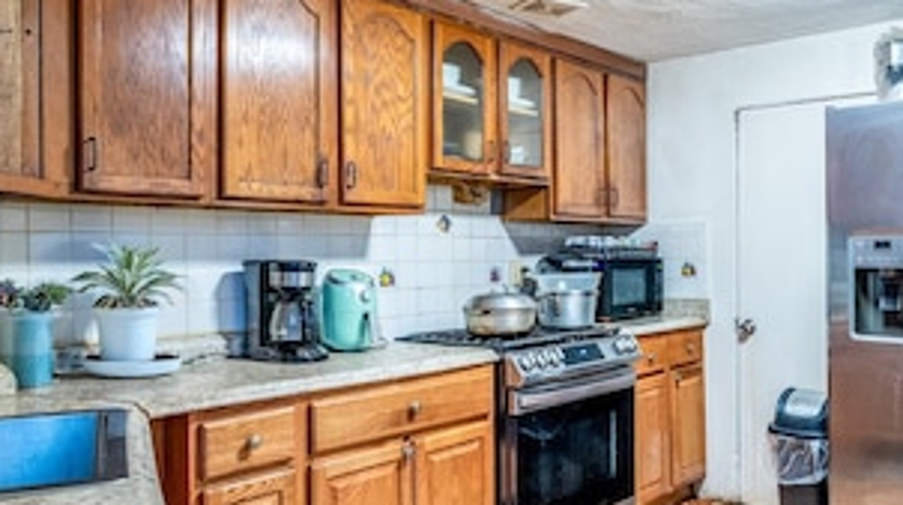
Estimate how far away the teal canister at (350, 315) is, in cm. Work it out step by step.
Edges: (350, 267), (350, 352)
Physical span ≈ 27.3 cm
Apparent span = 352 - 267 = 85 px
Focal length ≈ 830 px
Distance = focal length · physical span / apparent span = 830 · 27.3 / 85 = 266.6 cm
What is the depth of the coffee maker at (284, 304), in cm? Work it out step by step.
Edges: (284, 259), (284, 361)
Physical span ≈ 31.9 cm
Apparent span = 361 - 259 = 102 px
Distance = focal length · physical span / apparent span = 830 · 31.9 / 102 = 259.6 cm
